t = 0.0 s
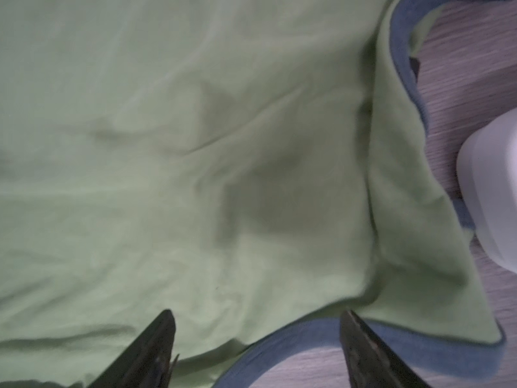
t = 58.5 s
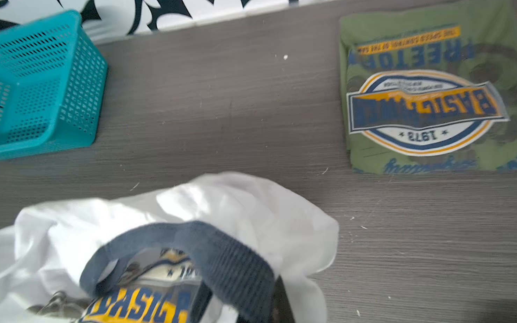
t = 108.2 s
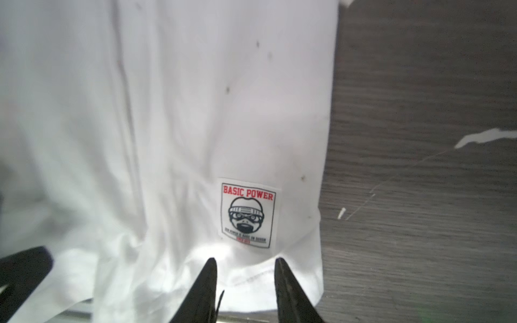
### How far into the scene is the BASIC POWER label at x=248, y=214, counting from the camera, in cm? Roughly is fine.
It's roughly 11 cm from the lens.

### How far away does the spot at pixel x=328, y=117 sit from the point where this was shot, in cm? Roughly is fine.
Maybe 10 cm.

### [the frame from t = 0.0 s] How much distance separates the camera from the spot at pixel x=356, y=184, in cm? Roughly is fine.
About 14 cm.

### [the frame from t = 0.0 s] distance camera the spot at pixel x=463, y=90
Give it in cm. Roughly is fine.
The camera is 13 cm from the spot at pixel x=463, y=90.

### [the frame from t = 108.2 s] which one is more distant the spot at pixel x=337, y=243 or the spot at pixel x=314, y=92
The spot at pixel x=337, y=243.

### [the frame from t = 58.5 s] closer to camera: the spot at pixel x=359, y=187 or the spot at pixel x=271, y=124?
Looks like the spot at pixel x=359, y=187.

